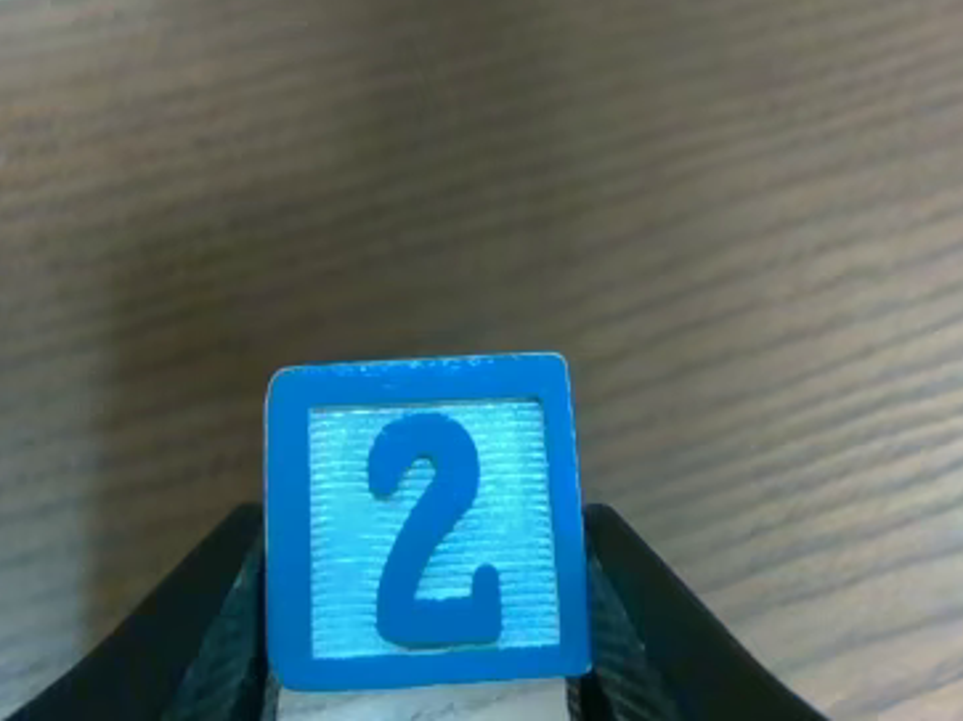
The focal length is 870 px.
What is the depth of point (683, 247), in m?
0.125
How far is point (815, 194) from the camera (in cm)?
13.0
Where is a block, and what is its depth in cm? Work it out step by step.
Location: (425, 563)
Edge pixels: (266, 530), (579, 515)
Apparent size = sqrt((579 - 266)^2 + (530 - 515)^2) = 313 px
Actual size ≈ 2.9 cm
Distance from the camera = focal length * actual size / apparent size = 870 * 2.9 / 313 = 8.1 cm
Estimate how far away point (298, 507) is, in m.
0.080
